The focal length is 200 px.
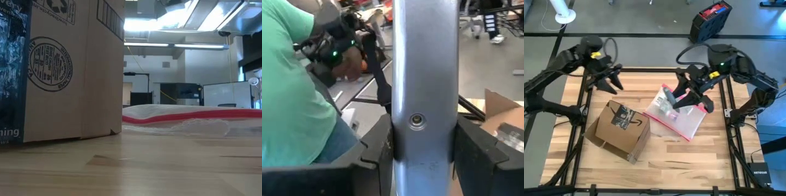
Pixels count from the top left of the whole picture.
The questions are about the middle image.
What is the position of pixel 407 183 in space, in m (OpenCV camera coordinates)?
(0.007, 0.042, 0.098)

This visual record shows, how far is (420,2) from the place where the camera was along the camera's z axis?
0.267 ft

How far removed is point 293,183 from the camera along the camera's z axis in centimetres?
4.0

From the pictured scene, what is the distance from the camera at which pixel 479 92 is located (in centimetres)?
228.6

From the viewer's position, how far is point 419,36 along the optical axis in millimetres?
85

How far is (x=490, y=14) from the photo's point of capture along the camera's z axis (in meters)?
1.91

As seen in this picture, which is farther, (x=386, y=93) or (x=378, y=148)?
(x=386, y=93)

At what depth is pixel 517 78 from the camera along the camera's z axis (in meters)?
2.26

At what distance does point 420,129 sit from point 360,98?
2922 millimetres

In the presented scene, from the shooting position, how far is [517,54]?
8.742ft

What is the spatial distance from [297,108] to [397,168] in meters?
0.69

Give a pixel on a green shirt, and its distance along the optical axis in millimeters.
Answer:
(263, 81), 621 millimeters

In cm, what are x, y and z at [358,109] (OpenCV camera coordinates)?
(-45.4, 14.8, 273.6)

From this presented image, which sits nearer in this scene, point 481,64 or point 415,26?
point 415,26

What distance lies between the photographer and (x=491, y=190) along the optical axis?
6.1cm

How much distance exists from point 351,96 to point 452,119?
306.8 cm

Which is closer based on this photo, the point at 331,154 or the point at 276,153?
the point at 276,153

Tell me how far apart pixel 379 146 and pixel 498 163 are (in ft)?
0.13
